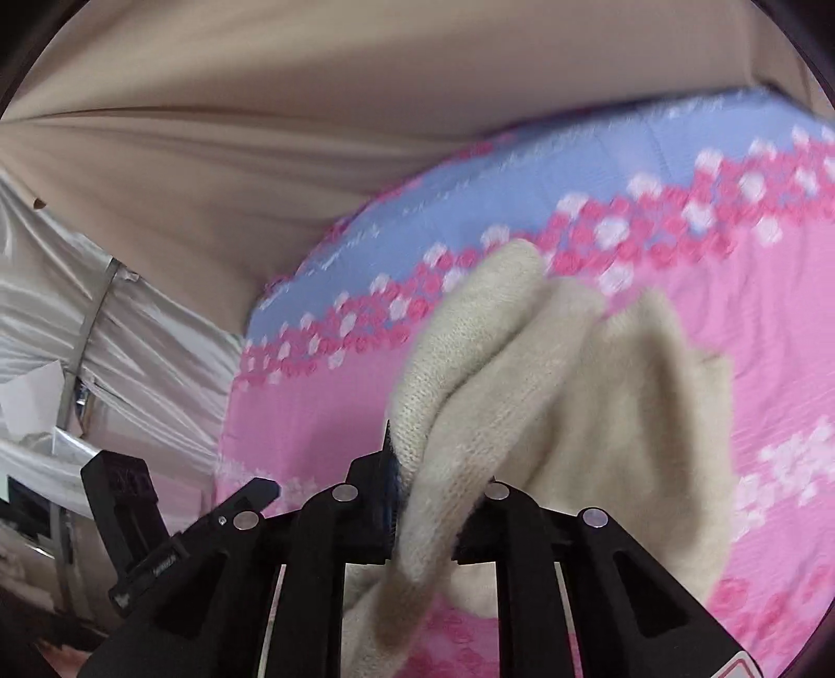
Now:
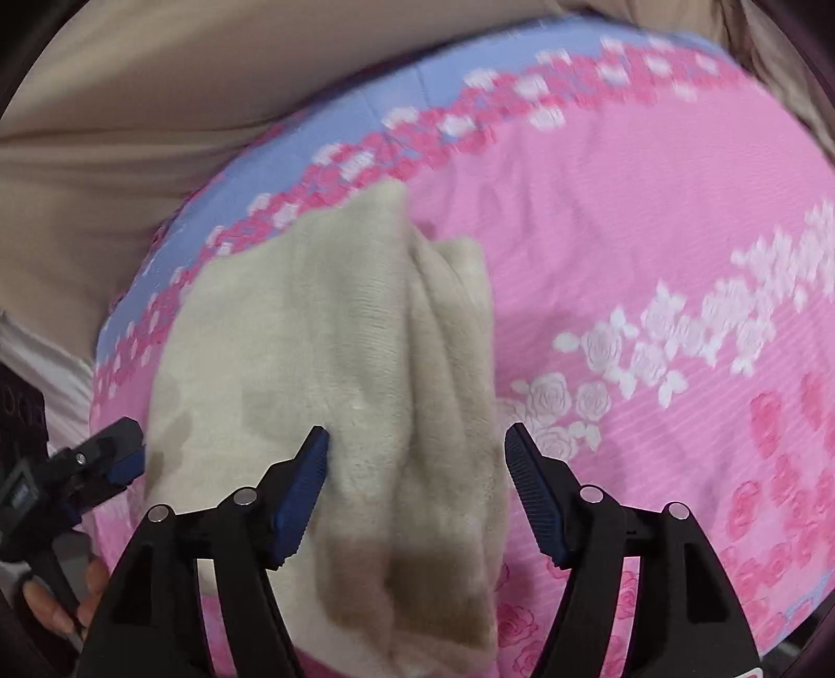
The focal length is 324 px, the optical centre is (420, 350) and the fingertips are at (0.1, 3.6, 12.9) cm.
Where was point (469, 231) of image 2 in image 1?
[720, 343]
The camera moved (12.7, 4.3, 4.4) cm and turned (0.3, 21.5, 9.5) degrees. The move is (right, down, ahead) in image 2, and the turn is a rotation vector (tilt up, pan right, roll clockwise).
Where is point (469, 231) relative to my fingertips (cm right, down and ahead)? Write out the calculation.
Same point in image 1: (720, 343)
Lens distortion: too large to triangulate
Depth by eye ~ 21.3 cm
Right of the camera ~ 3.5 cm
Down from the camera ~ -8.3 cm
From the fingertips = (right, down, depth) - fingertips = (3.5, -8.3, 21.3) - (0.1, 3.6, 12.9) = (3.4, -11.9, 8.4) cm
Would closing now pinch that exact spot? no
